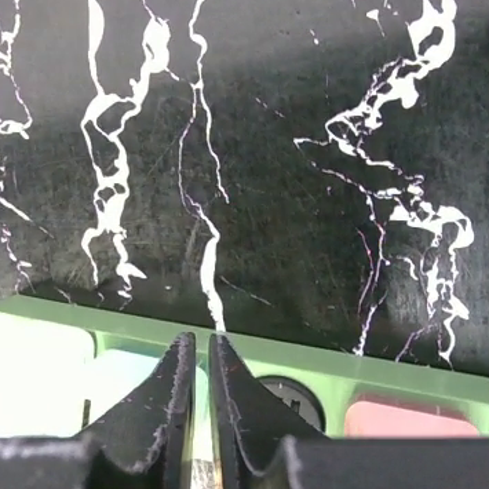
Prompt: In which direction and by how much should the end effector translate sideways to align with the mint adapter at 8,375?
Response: 2.3in to the left

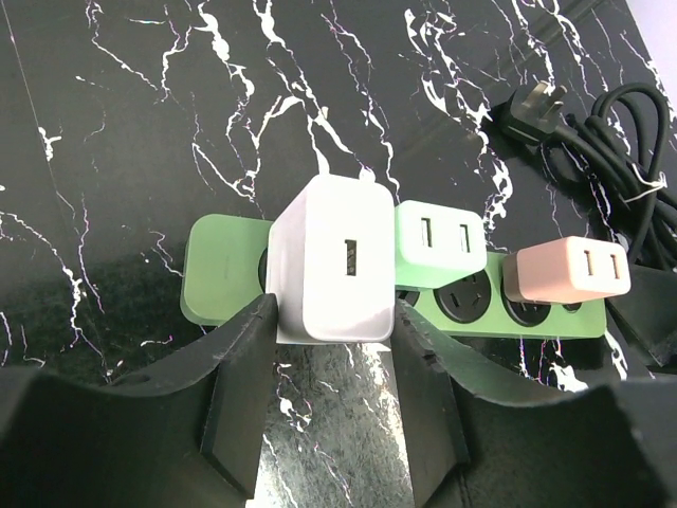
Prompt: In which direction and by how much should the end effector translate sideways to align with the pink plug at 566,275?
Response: 4.1in to the right

